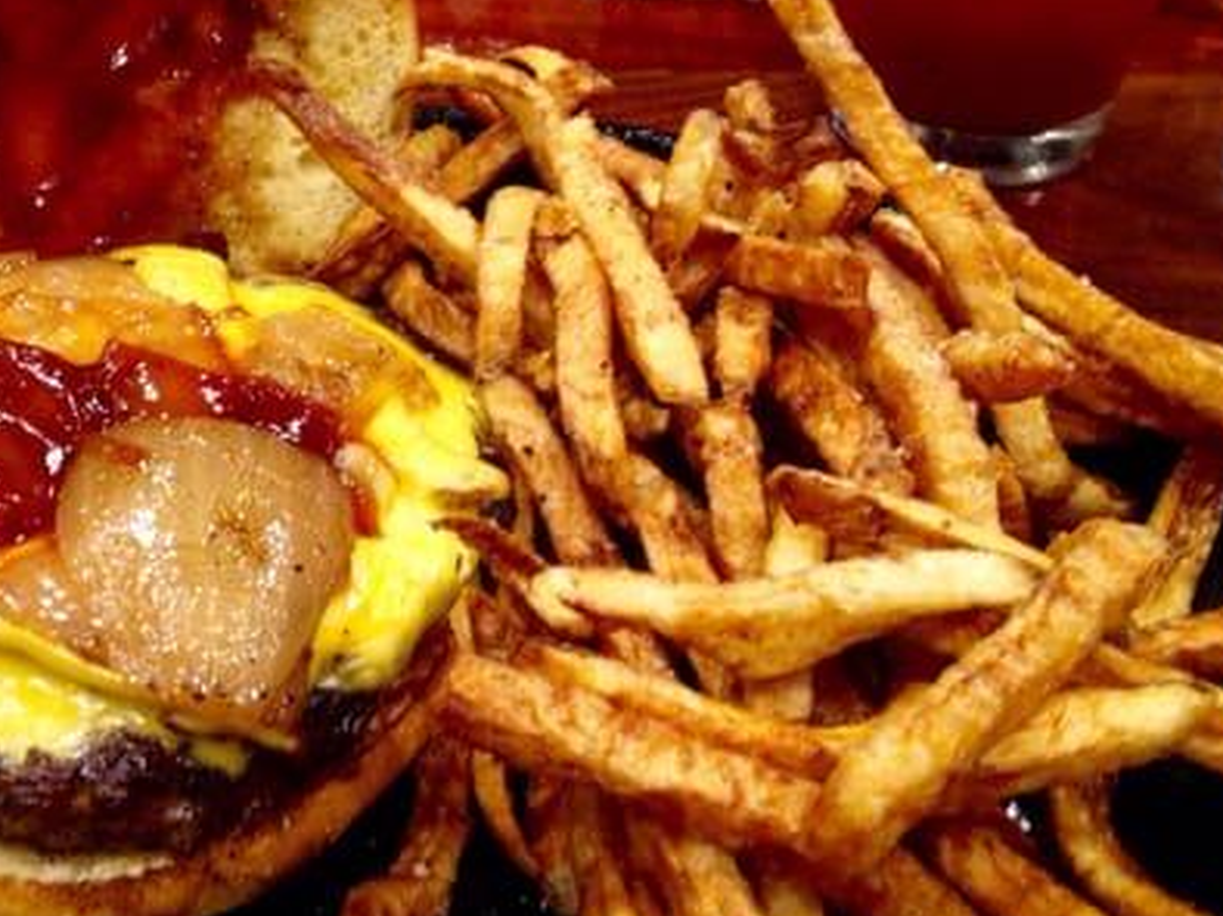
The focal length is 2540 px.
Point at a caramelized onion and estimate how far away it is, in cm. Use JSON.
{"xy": [190, 566], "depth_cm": 37.3}
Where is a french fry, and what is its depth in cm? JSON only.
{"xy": [793, 600], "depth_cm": 35.8}
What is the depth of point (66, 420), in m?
0.394
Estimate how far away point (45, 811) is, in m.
0.364
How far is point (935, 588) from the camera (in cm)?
35.7
